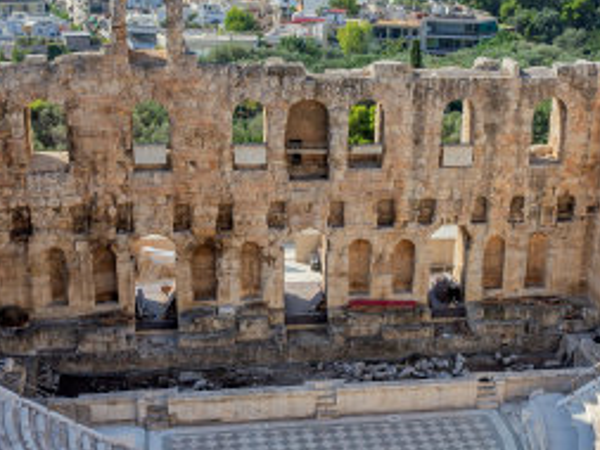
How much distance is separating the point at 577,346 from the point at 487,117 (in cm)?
669

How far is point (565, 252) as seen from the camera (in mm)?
29117

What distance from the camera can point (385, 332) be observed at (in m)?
27.9

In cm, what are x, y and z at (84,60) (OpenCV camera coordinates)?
(-530, -405, 2535)

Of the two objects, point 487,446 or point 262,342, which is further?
point 262,342

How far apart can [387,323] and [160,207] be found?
6.98 metres

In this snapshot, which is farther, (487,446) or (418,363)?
(418,363)

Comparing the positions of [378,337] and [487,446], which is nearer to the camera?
[487,446]

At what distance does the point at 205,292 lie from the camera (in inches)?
1128

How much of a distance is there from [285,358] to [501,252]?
23.3 ft

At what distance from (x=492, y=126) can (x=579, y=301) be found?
237 inches

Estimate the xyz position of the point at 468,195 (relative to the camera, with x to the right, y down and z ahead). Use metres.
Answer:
(4.65, -0.81, 27.75)

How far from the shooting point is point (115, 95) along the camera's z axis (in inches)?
1013

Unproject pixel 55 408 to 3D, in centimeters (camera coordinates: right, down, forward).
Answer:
(-555, 419, 2321)

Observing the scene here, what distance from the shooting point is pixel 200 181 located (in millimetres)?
26639

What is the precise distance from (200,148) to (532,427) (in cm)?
1088

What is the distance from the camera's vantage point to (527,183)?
92.0ft

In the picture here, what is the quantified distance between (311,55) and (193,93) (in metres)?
48.0

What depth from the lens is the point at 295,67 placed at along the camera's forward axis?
2593cm

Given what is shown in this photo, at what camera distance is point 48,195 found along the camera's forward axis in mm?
26234

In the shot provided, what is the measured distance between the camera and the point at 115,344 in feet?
88.8
